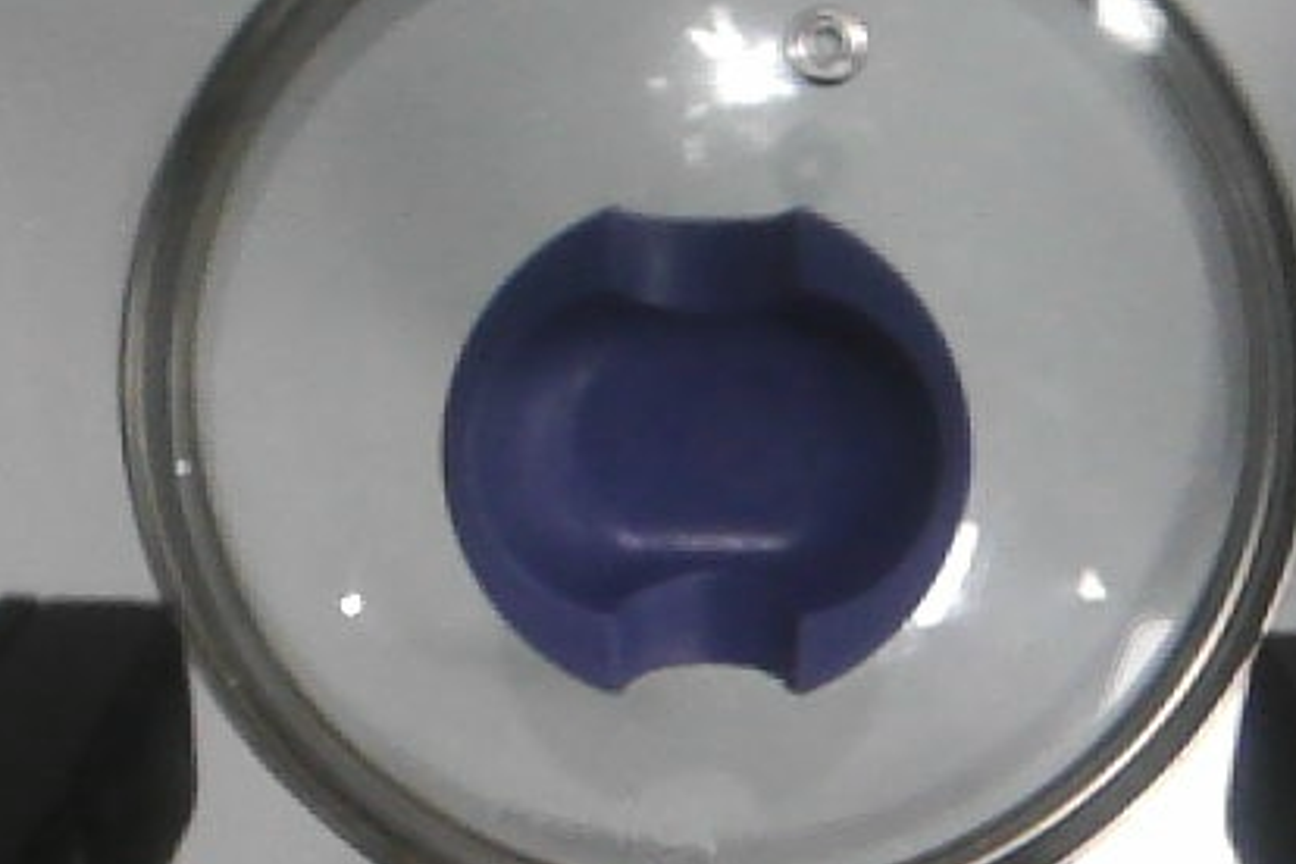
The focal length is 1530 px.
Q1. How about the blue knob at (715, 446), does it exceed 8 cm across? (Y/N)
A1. N

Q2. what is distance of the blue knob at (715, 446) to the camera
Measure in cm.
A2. 18.6 cm

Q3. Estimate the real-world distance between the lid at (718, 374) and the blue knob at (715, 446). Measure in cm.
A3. 0.9 cm

